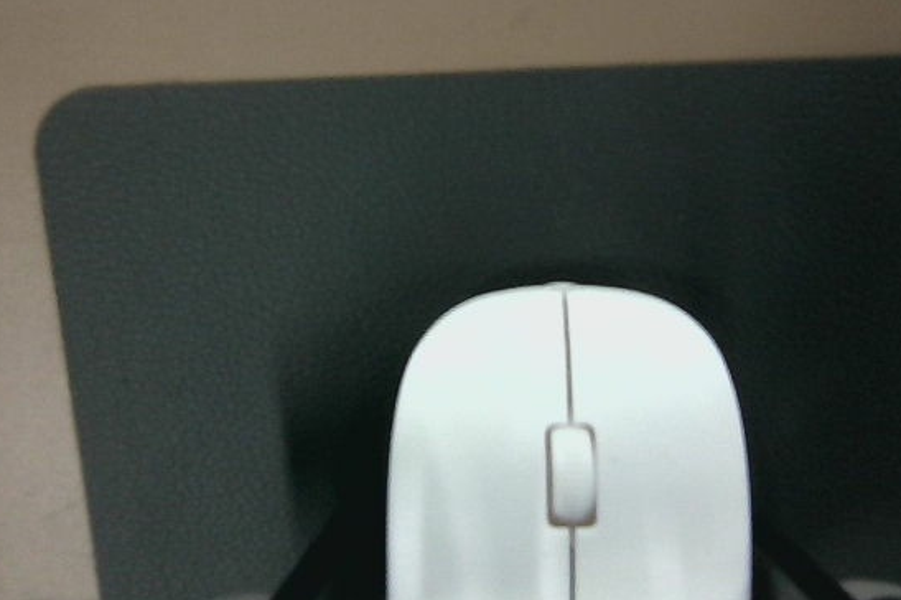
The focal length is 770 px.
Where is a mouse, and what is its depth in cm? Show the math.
Location: (567, 483)
Opposite edges: (389, 464), (746, 464)
Size in pixels = 746 - 389 = 357 px
Actual size ≈ 5.7 cm
Distance = focal length · actual size / size in pixels = 770 · 5.7 / 357 = 12.3 cm
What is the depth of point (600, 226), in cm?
13.6
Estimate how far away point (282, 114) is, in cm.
13.3
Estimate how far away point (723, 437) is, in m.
0.123
